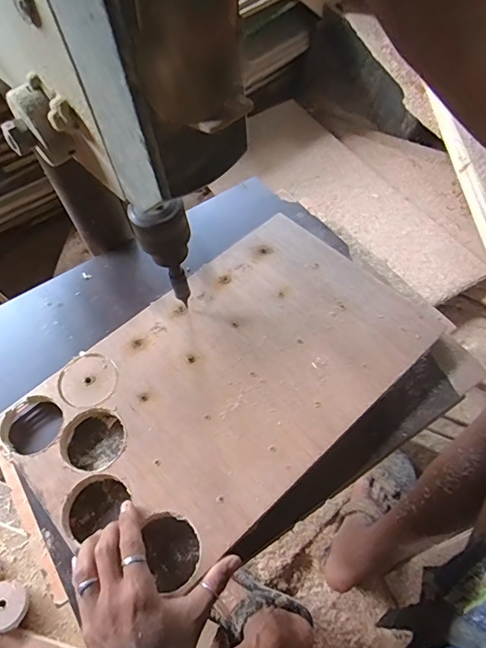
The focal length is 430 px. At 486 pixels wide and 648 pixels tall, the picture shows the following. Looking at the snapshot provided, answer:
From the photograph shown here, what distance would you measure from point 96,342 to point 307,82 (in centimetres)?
116.1

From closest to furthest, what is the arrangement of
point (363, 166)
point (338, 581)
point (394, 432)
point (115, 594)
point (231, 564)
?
point (115, 594)
point (231, 564)
point (394, 432)
point (338, 581)
point (363, 166)

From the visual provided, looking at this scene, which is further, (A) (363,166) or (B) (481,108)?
(A) (363,166)

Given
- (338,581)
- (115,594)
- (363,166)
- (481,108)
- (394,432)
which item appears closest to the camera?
(481,108)

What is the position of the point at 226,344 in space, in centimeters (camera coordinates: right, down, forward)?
(-2.0, 2.4, 50.3)

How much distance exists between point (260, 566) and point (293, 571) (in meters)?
0.064

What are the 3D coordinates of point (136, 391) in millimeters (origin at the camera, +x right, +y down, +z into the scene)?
(-117, 74, 471)

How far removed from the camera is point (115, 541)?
14.39 inches

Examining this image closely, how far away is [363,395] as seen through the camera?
0.464 metres

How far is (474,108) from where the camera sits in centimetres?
20.5

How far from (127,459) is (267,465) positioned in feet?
0.462

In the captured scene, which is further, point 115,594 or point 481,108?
point 115,594

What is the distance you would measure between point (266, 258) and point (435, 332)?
225mm

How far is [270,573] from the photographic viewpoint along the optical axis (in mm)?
787

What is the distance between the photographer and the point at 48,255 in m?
1.308

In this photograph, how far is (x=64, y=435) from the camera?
44.8 centimetres

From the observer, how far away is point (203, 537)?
38.7cm

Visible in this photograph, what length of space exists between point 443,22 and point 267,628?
29.56 inches

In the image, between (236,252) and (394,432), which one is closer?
(394,432)

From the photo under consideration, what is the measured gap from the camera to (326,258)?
0.573 meters

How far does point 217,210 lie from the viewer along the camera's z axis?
701mm

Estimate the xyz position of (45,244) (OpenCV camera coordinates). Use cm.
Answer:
(-59.4, -23.7, 129.6)

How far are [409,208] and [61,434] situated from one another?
881 millimetres
